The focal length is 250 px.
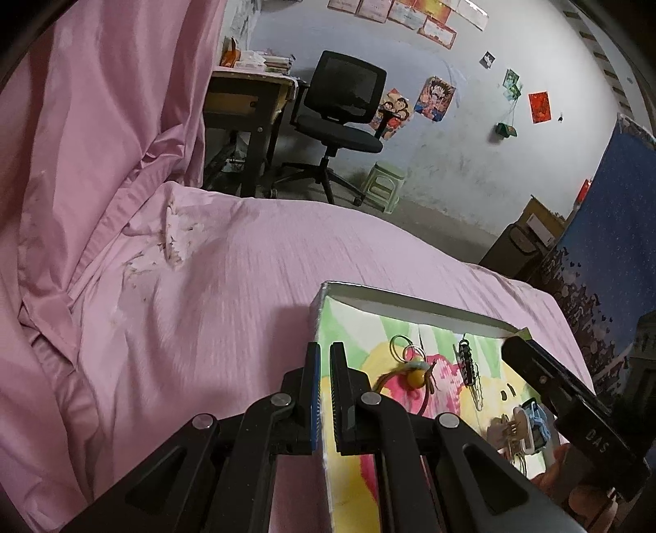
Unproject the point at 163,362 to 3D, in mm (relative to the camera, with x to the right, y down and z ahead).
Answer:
(-152, 73, 198)

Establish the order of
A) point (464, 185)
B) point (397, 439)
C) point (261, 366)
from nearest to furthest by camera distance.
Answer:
point (397, 439)
point (261, 366)
point (464, 185)

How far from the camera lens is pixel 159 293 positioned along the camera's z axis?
0.290m

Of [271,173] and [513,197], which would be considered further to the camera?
[513,197]

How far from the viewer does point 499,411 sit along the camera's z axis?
220 mm

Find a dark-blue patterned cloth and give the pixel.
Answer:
(606, 229)

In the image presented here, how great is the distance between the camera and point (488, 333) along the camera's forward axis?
0.304 m

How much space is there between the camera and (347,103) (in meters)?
1.290

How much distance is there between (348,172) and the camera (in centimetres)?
185.9

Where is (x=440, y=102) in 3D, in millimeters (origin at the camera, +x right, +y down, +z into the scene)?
(902, -1417, 1410)

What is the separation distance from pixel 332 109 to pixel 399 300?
5.189 ft

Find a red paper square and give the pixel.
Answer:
(538, 107)

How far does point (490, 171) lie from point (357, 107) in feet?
4.781

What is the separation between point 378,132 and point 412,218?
2.530 ft

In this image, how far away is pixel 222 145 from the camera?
1.439 meters

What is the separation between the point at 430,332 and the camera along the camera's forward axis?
25.9 centimetres

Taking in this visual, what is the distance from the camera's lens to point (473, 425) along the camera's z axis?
0.196 m

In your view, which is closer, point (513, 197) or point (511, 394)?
point (511, 394)

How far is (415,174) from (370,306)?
6.757 feet
